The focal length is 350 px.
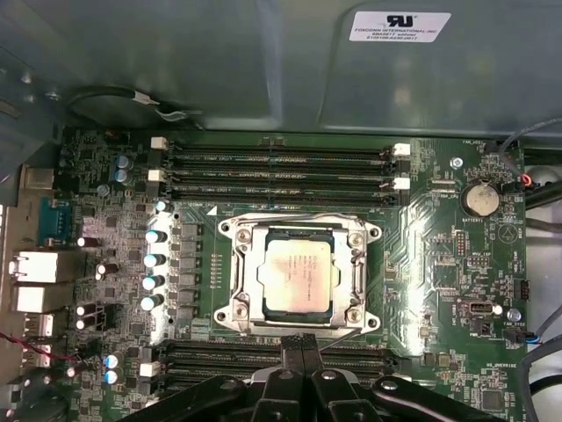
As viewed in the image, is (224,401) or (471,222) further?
(471,222)

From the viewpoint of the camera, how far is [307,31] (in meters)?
0.12

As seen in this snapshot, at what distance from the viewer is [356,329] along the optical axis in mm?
213

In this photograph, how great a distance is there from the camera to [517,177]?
220mm

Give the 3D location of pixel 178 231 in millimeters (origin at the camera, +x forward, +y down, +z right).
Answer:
(223, 11, -64)

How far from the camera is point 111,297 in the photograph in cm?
22.1

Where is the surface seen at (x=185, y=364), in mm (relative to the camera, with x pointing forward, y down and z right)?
(213, 92, -57)

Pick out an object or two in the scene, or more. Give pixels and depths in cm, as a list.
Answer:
- small square silver-topped cpu [299,275]: 21.1 cm

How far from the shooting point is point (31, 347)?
182 millimetres

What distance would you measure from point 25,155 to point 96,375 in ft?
0.46

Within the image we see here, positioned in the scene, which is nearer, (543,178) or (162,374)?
(162,374)

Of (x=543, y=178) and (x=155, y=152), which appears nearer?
(x=155, y=152)

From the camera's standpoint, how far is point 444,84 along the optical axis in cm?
15.6

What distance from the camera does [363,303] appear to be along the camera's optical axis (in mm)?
212

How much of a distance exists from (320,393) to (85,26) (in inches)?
5.84

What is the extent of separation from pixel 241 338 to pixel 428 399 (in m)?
0.14

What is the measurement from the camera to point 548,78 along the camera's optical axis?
0.15 metres

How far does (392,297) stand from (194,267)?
125 mm
